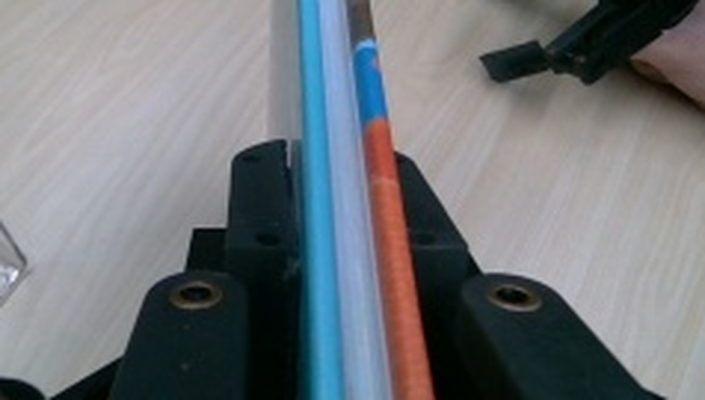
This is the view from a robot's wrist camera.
pixel (285, 250) observed depth: 82 mm
pixel (368, 392) distance from lens: 62 mm
depth reading for pixel (564, 250): 409 mm
